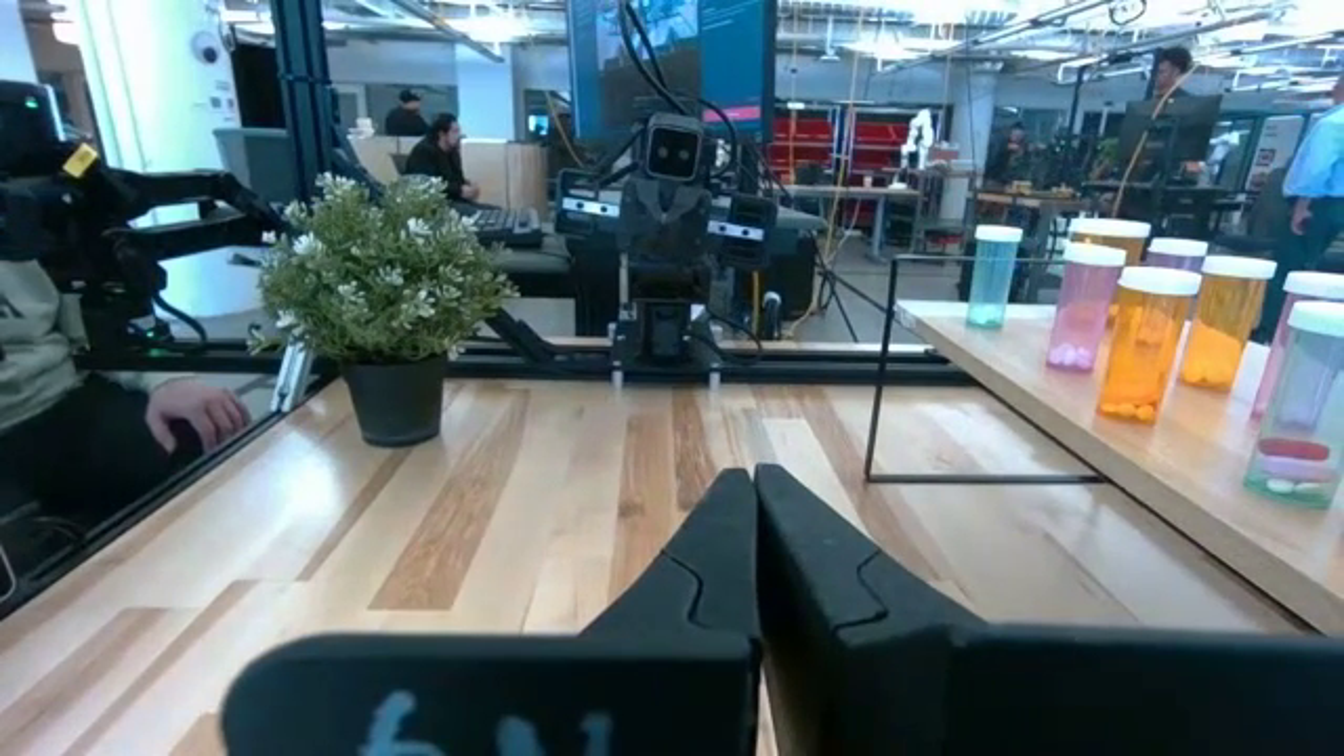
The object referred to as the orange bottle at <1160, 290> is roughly 61mm long.
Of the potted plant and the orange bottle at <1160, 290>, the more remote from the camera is the potted plant.
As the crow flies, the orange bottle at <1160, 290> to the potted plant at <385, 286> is 470mm.
